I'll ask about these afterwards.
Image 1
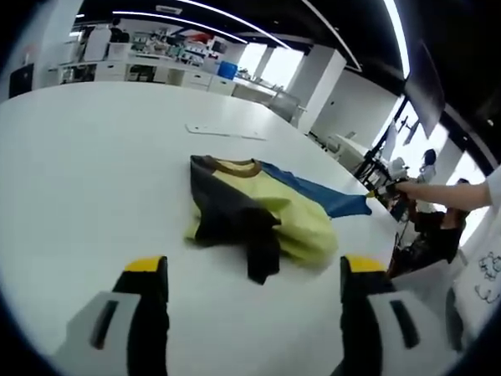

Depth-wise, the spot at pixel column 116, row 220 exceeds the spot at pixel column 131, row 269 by 9.8 cm.
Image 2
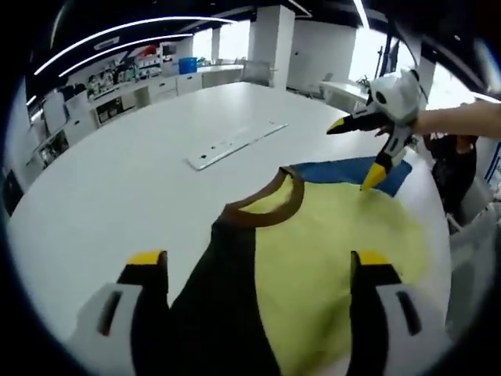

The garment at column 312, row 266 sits 16.5 cm from the camera.
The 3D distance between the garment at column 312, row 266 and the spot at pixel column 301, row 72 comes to 543.1 cm.
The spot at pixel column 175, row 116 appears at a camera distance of 47.0 cm.
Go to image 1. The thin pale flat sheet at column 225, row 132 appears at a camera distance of 52.4 cm.
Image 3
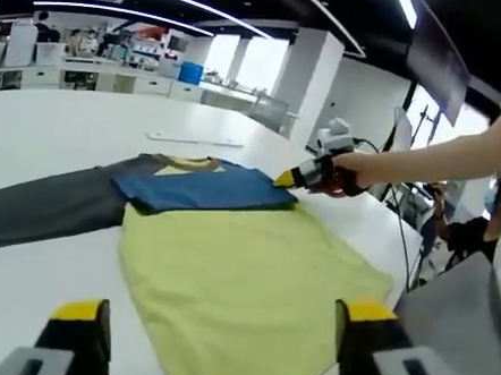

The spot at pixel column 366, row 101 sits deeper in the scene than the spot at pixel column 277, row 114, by 155.3 cm.
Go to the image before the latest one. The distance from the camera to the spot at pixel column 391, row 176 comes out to 31.9 cm.
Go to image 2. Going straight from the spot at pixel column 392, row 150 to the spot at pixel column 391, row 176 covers 19.4 cm.
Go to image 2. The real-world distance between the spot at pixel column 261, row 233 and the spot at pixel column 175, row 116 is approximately 48.7 cm.
